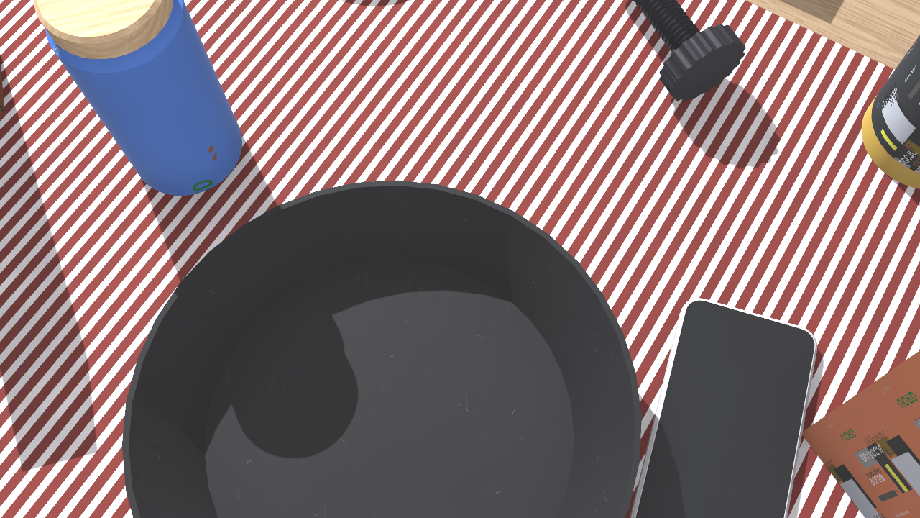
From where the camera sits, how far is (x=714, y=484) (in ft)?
1.48

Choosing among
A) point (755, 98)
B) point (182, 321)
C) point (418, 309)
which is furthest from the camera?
point (755, 98)

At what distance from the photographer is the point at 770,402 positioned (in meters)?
0.47

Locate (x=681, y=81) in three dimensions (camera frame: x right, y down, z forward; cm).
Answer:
(12.4, -9.9, 51.9)

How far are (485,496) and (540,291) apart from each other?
0.11m

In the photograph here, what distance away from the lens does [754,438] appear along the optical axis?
45.9 centimetres

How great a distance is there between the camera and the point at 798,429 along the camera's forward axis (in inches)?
18.13

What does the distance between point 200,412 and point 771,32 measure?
1.311 feet

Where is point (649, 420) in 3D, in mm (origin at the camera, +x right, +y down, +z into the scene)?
(96, 82, 472)

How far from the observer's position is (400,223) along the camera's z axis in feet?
1.61

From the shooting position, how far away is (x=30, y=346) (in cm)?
49.2

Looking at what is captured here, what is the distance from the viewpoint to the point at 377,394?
0.47 metres

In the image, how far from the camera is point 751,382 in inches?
18.52

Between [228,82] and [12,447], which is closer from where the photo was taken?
[12,447]

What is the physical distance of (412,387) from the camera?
476 millimetres

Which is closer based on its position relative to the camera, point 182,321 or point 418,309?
point 182,321

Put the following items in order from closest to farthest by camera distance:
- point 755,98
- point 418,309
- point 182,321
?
point 182,321, point 418,309, point 755,98

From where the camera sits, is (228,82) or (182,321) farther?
(228,82)

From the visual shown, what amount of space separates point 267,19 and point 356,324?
21.2 cm

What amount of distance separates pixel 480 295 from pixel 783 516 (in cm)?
18.5

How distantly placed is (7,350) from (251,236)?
0.486 feet

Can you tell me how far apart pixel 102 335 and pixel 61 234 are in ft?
0.22

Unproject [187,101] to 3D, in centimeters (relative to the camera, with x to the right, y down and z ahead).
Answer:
(-13.3, -7.7, 45.3)
